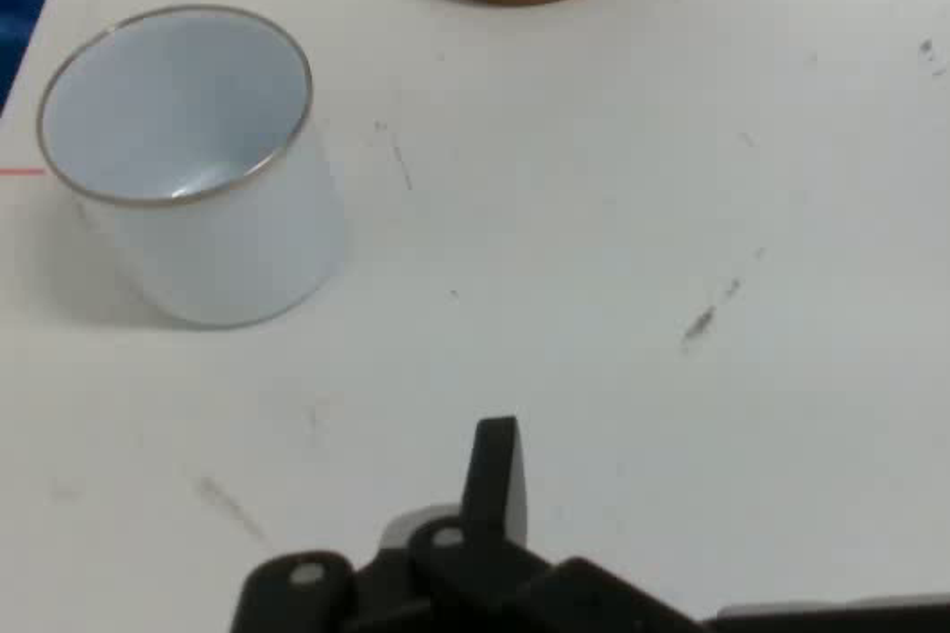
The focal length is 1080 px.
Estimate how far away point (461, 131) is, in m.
0.552
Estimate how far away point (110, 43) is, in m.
0.456
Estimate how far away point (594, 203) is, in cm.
52.8
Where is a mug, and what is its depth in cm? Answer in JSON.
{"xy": [194, 171], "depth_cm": 52.0}
